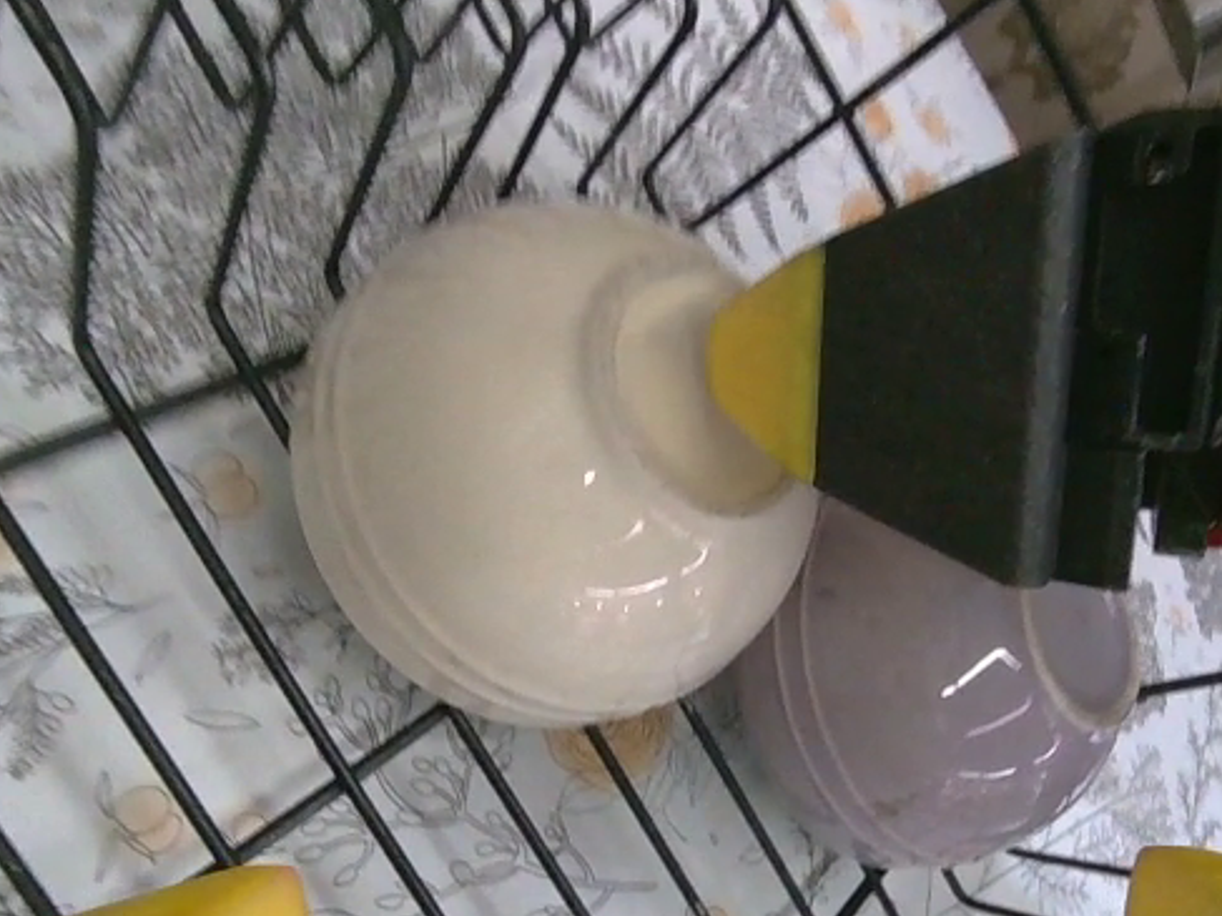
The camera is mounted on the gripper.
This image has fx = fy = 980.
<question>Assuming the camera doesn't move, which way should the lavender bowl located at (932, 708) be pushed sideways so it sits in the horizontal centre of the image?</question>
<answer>left</answer>
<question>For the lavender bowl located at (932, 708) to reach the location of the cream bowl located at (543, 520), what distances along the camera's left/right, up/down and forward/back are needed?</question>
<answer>3.1 inches left, 1.6 inches up, 2.2 inches back</answer>
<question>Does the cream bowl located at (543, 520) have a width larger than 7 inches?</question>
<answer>no</answer>
